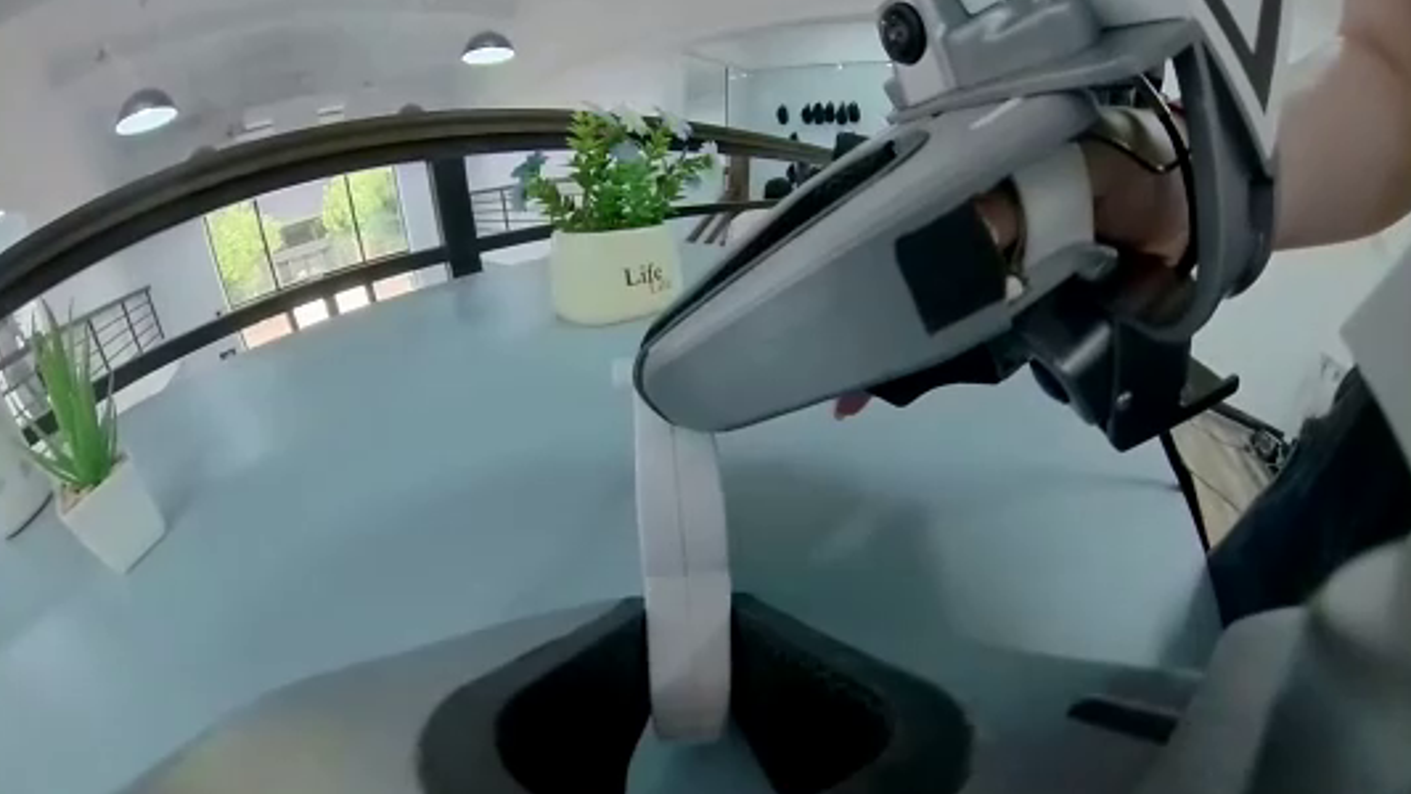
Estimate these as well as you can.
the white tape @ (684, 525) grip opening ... 1.7 centimetres
